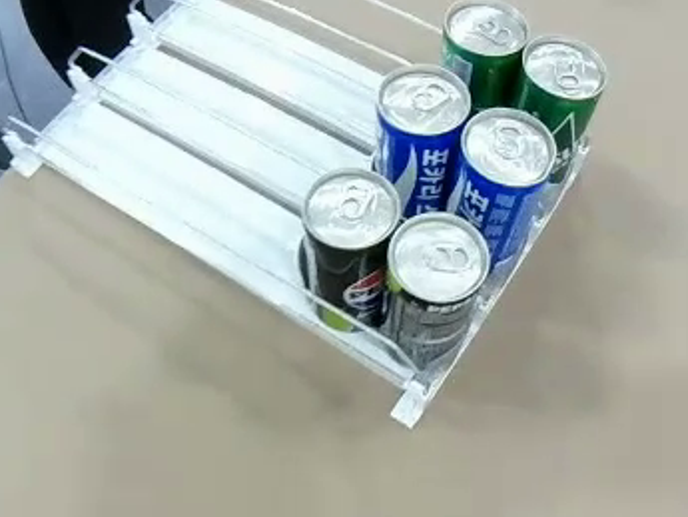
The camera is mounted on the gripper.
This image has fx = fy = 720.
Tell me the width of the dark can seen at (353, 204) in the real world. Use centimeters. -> about 4.2cm
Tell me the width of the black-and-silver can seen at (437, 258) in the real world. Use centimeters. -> about 4.6cm
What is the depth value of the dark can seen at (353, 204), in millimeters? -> about 375mm
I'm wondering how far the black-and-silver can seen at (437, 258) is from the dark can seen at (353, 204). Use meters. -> about 0.054m
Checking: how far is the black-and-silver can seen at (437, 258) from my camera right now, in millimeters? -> about 360mm
